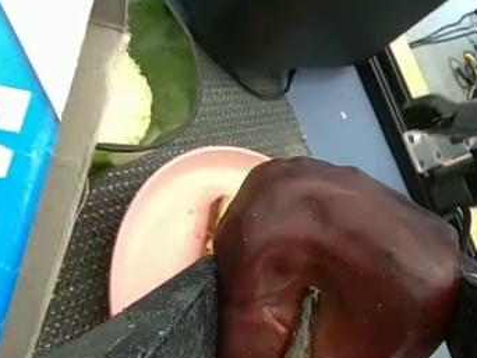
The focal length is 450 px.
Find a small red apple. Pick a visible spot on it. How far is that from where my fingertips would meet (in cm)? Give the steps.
Where the fingertips would meet: at (330, 278), depth ≈ 11.0 cm
Small red apple: at (334, 301), depth ≈ 9.0 cm
Ahead = object depth - fingertip depth = 9.0 - 11.0 = -2.0 cm
Right of the fingertips ≈ -0.1 cm
Down from the fingertips ≈ 0.1 cm
Total distance = √(ahead² + right² + down²) = √((-2.0)² + (-0.1)² + 0.1²) = 2.0 cm
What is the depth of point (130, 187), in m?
0.280
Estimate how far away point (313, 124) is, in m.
0.435
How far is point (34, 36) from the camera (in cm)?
8.6
